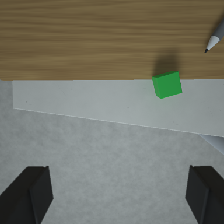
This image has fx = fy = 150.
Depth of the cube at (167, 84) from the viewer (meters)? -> approx. 0.208 m
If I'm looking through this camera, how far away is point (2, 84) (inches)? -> approx. 45.9 in
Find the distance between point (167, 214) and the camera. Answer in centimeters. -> approx. 141.1 cm
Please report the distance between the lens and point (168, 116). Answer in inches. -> approx. 9.9 in
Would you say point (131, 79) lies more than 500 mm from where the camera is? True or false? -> false
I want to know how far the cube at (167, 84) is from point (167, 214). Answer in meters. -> approx. 1.622 m
